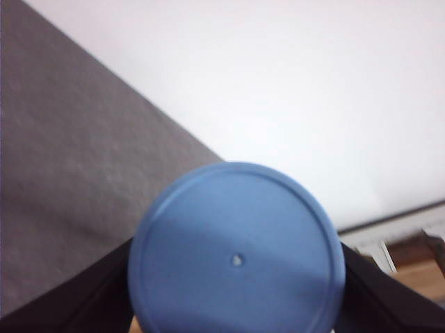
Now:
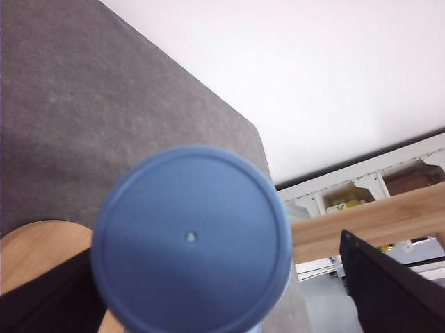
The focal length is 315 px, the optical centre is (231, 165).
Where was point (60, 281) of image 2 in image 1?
on the gripper
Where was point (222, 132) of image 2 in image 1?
hidden
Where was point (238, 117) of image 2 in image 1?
hidden
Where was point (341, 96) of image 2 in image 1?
[344, 169]
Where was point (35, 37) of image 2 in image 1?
[101, 128]
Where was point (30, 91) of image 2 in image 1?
[96, 171]
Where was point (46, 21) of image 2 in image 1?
[109, 114]
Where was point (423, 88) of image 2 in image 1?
[419, 165]
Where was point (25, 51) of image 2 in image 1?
[93, 139]
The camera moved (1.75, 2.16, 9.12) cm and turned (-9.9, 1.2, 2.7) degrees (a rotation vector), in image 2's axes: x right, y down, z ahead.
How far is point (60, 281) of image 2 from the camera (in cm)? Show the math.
Same point in image 1: it moves with the camera, so can't triangulate
Estimated depth ≈ 8.7 cm
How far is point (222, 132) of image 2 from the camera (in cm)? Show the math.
Same point in image 1: hidden, so can't triangulate
Estimated depth ≈ 76.1 cm
